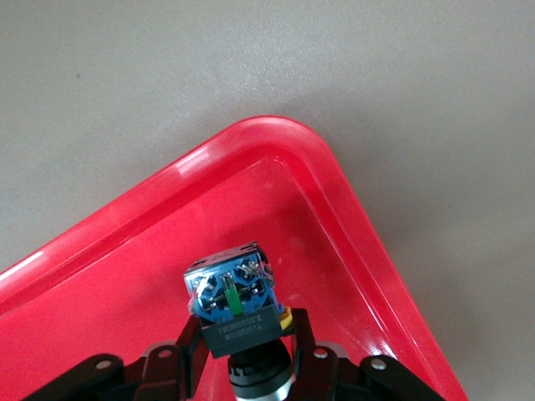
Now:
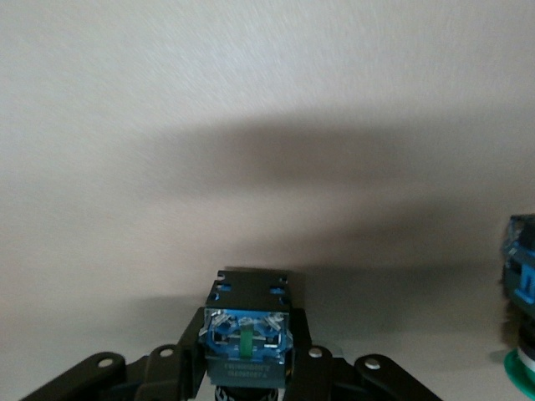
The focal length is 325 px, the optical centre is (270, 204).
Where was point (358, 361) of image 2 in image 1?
on the gripper
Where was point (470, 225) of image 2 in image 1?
out of view
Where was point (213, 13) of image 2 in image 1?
out of view
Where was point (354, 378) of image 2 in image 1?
on the gripper
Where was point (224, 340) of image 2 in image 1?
moved
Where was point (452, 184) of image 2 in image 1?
out of view
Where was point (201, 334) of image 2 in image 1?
on the gripper
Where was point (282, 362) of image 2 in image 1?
moved
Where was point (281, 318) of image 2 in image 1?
moved
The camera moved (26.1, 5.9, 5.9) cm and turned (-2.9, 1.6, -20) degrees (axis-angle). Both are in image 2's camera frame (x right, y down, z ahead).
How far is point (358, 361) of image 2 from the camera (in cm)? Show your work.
Match in image 1: it moves with the camera, so can't triangulate
Depth by eye ≈ 11.1 cm
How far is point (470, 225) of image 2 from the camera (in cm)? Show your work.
Match in image 1: out of view, so can't triangulate
Depth by eye ≈ 14.2 cm
